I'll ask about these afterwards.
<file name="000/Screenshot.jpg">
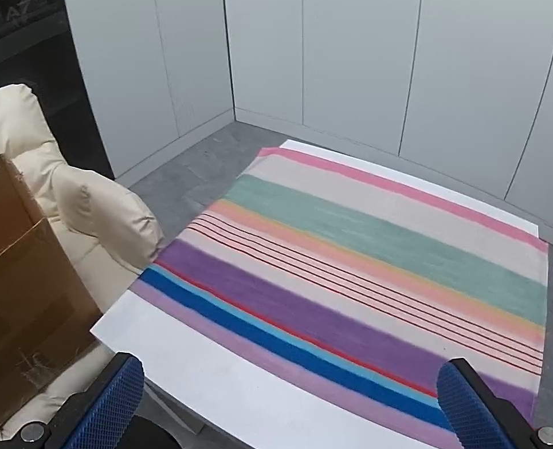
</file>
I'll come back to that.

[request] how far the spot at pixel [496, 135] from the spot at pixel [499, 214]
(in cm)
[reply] 68.7cm
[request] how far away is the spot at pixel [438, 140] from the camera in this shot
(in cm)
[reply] 121.6cm
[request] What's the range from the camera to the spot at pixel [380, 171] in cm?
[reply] 65.0cm
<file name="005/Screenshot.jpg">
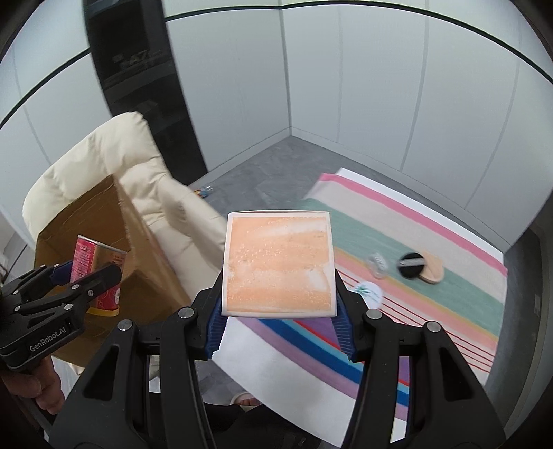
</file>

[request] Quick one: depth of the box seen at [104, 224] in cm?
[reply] 39.3cm
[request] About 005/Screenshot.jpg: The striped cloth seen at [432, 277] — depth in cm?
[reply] 31.1cm
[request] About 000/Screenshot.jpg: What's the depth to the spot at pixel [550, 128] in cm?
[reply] 89.2cm
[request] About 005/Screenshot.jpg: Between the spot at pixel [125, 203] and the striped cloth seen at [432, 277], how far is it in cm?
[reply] 58.2cm
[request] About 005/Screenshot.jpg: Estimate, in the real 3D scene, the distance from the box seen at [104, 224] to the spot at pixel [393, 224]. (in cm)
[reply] 67.9cm
